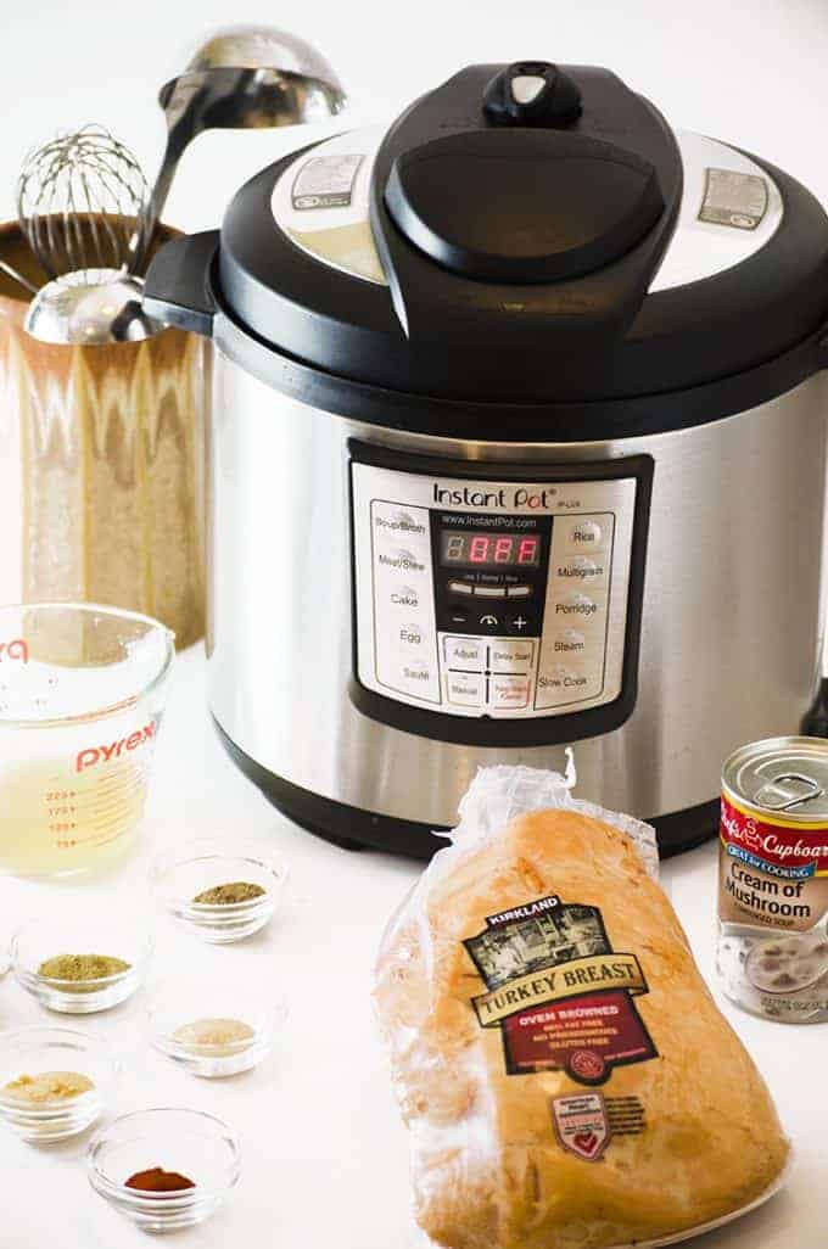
Could you check which is nearer to the camera, the pressure cooker control panel at pixel (493,587) or the metal ladle at pixel (241,96)? the pressure cooker control panel
Camera-to-ground spice at pixel (82,967) range? Give it in feet. 4.3 ft
In the actual world, the ground spice at pixel (82,967) is how far from the surface at (705,520)? Give it in feet. 1.1 ft
distance from the small glass bowl at pixel (171,1153) to the pressure cooker control panel at pixel (493,587)? Give it in feet. 0.9 ft
Calculate the distance from the metal ladle at pixel (241,96) to the kirkland label at pixel (558,991). Give it in feet. 1.8 ft
